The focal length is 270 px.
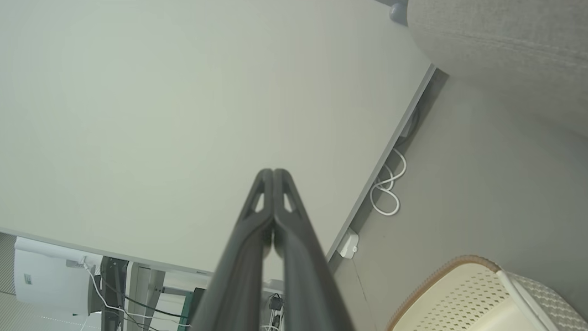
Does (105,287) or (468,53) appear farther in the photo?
(105,287)

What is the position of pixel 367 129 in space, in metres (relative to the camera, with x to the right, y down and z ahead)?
(0.205, -0.103, 0.781)

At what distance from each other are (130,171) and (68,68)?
0.302m

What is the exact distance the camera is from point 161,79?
0.649 metres

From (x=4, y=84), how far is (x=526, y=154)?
117.4 centimetres

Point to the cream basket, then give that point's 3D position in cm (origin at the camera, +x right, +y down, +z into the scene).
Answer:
(437, 319), at (26.3, 28.2, 50.6)

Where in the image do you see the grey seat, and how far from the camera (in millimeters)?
(521,32), 206 millimeters

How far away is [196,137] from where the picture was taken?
2.395 ft

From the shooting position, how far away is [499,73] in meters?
0.256

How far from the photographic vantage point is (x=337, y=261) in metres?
1.079

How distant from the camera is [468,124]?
65.9 cm

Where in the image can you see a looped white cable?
(386, 186)

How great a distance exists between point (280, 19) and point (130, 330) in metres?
1.412

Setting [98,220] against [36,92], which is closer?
[36,92]

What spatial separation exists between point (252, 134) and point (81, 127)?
458mm

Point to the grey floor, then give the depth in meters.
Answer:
(477,198), 0.590 meters

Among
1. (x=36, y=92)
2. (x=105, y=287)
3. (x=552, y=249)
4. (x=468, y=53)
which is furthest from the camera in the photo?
(x=105, y=287)

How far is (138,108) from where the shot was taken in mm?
672

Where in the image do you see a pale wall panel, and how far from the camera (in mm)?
(145, 103), 669 mm

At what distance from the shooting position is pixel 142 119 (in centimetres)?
68.8

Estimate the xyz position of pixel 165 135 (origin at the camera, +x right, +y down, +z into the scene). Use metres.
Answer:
(-0.353, -0.081, 0.716)

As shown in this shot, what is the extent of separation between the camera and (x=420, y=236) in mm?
717
